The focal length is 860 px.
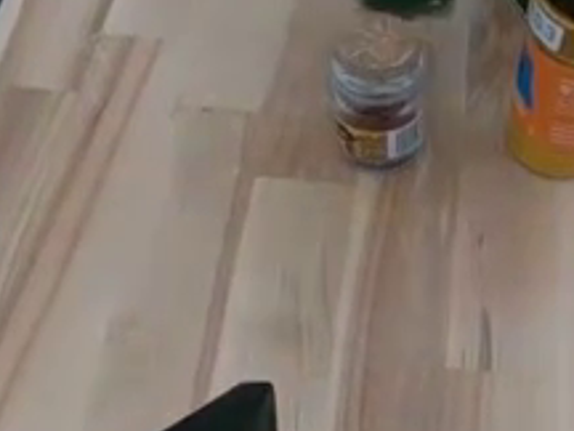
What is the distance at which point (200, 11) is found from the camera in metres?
0.44

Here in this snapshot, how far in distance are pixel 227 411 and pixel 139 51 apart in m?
0.35

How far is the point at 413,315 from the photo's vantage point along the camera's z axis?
13.39 inches

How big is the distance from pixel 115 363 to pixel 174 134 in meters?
0.11

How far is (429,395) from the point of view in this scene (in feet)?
1.05

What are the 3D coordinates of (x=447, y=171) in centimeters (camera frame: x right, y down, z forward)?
(7.2, -1.9, 37.7)

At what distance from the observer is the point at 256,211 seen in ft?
1.23

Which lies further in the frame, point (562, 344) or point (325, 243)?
point (325, 243)

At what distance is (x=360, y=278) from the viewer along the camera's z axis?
35.2 centimetres

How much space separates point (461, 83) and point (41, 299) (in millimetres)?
208

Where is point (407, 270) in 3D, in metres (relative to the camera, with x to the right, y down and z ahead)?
(0.050, 0.022, 0.352)

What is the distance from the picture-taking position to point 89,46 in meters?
0.43

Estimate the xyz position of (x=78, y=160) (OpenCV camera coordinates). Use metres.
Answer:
(-0.089, -0.023, 0.398)

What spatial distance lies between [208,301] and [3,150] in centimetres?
12.2

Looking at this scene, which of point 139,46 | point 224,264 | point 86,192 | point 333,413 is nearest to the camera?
point 333,413

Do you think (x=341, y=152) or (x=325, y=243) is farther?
(x=341, y=152)

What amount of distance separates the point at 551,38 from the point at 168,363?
19.0cm

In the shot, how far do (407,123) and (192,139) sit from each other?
0.10 meters

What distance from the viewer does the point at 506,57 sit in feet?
1.35

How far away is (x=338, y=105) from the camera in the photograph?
357 mm

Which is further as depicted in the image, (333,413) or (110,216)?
(110,216)

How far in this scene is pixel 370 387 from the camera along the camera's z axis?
0.33 m

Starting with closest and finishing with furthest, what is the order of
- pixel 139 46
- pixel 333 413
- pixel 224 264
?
1. pixel 333 413
2. pixel 224 264
3. pixel 139 46
